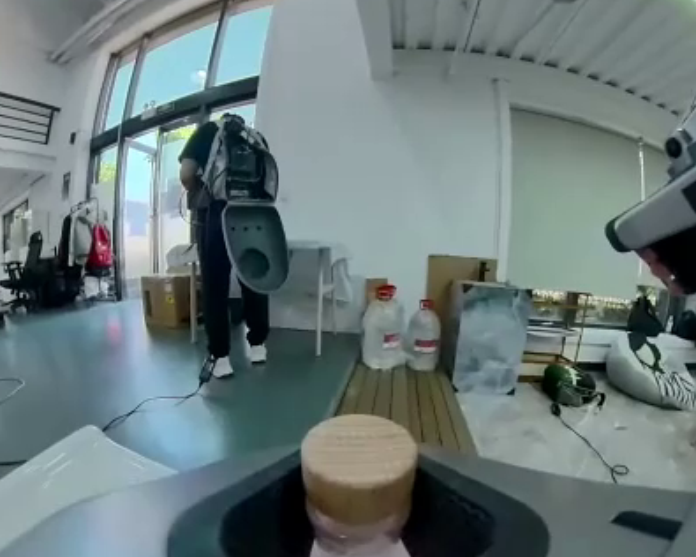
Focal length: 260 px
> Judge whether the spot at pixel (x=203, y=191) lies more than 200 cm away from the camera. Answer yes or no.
no
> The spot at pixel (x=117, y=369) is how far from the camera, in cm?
It's about 126.4 cm away.
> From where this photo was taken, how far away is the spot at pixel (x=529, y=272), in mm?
Looks like 2153 mm.
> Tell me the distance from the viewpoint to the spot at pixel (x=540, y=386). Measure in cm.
About 171.7 cm.
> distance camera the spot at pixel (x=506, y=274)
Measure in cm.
About 214.1 cm.
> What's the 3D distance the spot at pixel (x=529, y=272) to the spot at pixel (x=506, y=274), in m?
0.263 m
